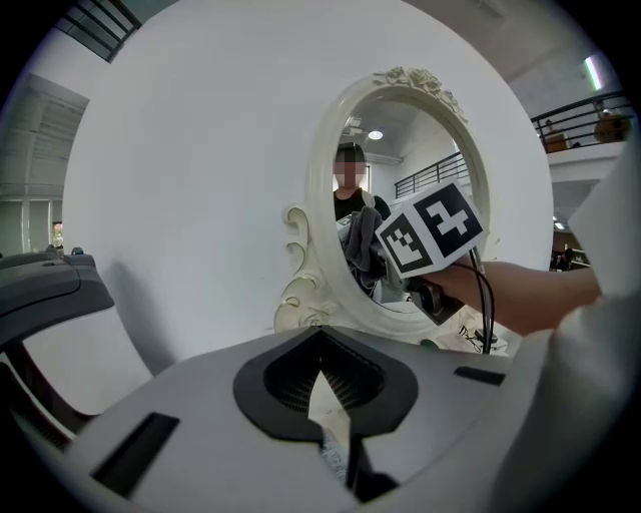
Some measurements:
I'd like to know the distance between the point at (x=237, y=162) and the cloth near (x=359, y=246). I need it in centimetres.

27.6 centimetres

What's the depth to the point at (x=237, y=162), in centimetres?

23.5 centimetres

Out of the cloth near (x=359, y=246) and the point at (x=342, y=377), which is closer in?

the point at (x=342, y=377)

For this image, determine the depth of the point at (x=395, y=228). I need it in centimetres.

13.4 centimetres

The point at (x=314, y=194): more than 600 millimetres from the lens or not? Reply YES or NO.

NO

